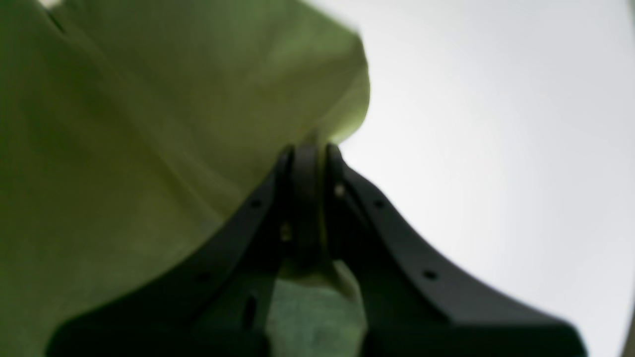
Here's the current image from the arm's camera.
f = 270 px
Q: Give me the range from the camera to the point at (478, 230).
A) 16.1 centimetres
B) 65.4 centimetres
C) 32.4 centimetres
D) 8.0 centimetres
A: A
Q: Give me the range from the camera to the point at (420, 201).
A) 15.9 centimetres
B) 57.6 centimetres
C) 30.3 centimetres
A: A
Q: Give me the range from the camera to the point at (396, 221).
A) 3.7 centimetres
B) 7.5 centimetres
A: B
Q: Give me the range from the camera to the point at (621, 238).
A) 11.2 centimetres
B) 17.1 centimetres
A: B
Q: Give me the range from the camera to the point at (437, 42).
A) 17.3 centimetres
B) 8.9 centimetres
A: A
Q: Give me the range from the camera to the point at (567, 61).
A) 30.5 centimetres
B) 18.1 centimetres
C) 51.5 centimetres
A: B
